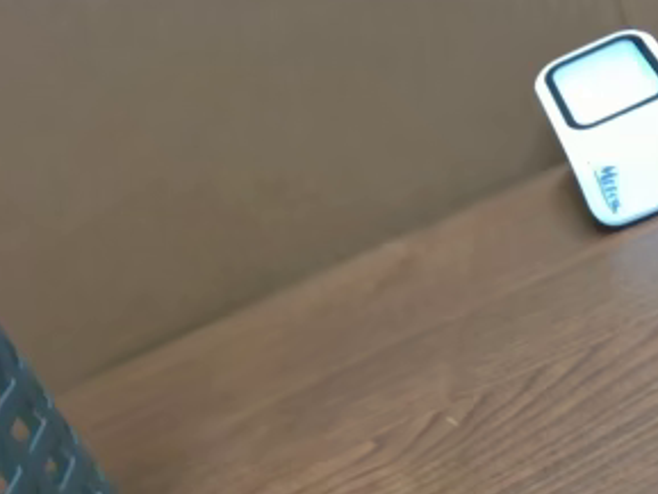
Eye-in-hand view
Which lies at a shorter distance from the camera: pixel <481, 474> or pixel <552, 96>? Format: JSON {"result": "pixel <481, 474>"}
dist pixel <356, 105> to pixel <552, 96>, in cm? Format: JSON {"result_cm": 17.3}
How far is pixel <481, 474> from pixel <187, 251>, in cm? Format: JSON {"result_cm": 41.0}
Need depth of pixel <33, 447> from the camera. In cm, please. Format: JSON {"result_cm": 34.2}
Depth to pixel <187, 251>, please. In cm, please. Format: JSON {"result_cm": 68.9}
